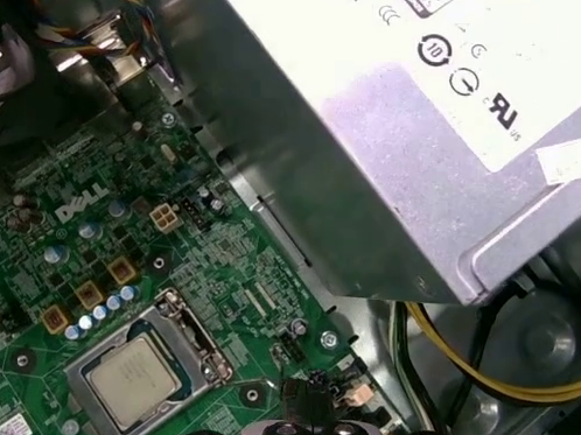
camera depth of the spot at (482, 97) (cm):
8.8
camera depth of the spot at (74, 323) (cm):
20.8
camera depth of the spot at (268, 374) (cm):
21.4
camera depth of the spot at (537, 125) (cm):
8.8
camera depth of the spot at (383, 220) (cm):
9.2
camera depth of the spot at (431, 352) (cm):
23.0
